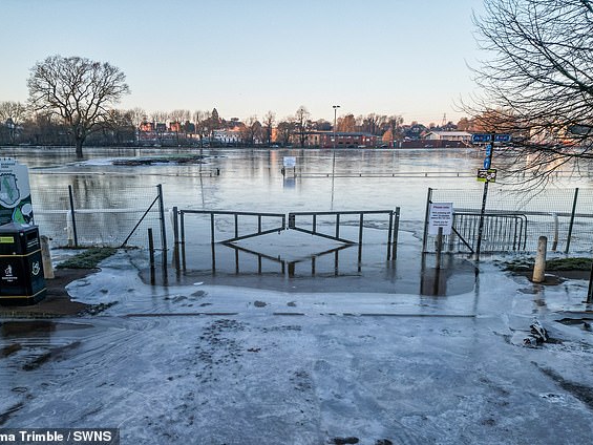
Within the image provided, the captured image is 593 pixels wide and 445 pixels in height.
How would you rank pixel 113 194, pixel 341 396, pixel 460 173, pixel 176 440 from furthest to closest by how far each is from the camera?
pixel 460 173 → pixel 113 194 → pixel 341 396 → pixel 176 440

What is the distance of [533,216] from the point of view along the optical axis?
52.8 feet

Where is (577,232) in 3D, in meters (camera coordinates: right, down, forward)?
(9.60, 0.34, 13.85)

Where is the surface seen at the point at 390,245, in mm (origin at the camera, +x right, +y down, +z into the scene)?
(2543, 609, 10867)

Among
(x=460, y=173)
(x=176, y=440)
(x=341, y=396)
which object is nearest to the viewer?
(x=176, y=440)

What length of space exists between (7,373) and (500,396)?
5732 millimetres

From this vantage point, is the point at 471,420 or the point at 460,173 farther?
the point at 460,173

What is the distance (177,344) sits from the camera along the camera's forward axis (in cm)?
551

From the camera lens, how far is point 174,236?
35.1 ft

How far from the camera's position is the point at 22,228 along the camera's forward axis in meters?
6.67

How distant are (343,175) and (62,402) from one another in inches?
1235

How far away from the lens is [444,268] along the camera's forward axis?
9.17 meters

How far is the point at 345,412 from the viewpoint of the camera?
13.7 ft

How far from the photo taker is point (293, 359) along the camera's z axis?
5172 mm

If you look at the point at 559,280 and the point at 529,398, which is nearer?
the point at 529,398

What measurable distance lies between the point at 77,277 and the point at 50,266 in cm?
55

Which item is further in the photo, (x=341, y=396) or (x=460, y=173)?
(x=460, y=173)

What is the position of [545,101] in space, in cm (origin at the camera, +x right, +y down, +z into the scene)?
(517, -252, 842)

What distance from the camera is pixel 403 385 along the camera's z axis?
466 cm

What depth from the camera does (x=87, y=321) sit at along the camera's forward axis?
626 centimetres

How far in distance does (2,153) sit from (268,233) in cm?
7343

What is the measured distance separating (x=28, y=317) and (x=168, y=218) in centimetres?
870

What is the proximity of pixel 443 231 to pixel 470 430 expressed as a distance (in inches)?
245
